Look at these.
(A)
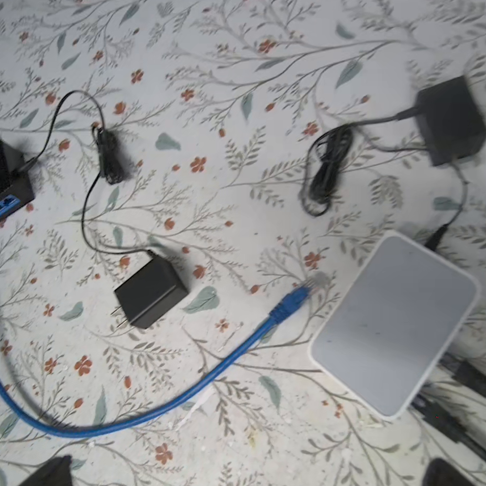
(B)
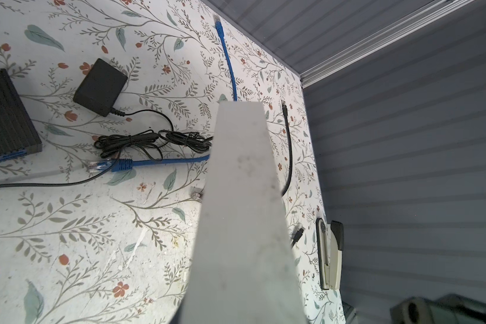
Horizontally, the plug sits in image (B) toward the left.
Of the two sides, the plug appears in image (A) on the left.
